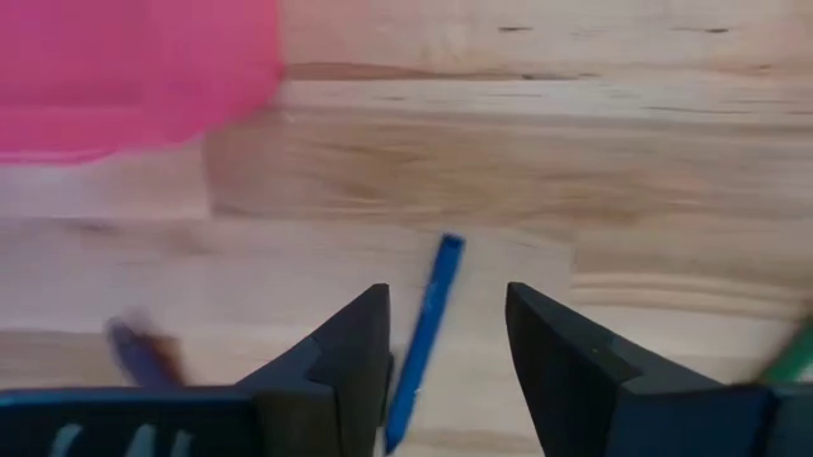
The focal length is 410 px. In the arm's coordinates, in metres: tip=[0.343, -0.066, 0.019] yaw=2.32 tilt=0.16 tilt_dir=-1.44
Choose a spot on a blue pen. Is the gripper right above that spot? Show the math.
Blue pen: pixel (426, 316)
Going straight down, the gripper lands at: (456, 264)
Offset right in the picture ≈ -0.009 m
Offset up in the picture ≈ -0.019 m
Picture right, in the arm's axes = (cos(yaw), sin(yaw)) = (cos(2.32), sin(2.32)) = (-0.681, 0.732)
Picture up, in the arm's axes = (-sin(yaw), cos(yaw)) = (-0.732, -0.681)
Move = offset right * picture right + offset up * picture up = -0.009 * (-0.681, 0.732) + (-0.019) * (-0.732, -0.681) = (0.020, 0.006) m
Target = tip + move = (0.343, -0.066) + (0.020, 0.006) = (0.363, -0.060) m
Length of the move = sqrt(0.020^2 + 0.006^2) = 0.021 m
Lined up (within 0.02 m)? 0.021 >= 0.02, so no
